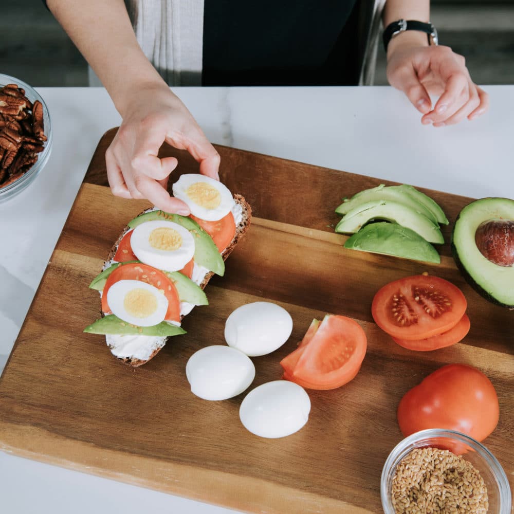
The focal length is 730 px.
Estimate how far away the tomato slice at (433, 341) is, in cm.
58.9
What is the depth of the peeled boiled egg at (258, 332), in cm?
57.0
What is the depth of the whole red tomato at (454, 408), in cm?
55.0
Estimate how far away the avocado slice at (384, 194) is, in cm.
63.4
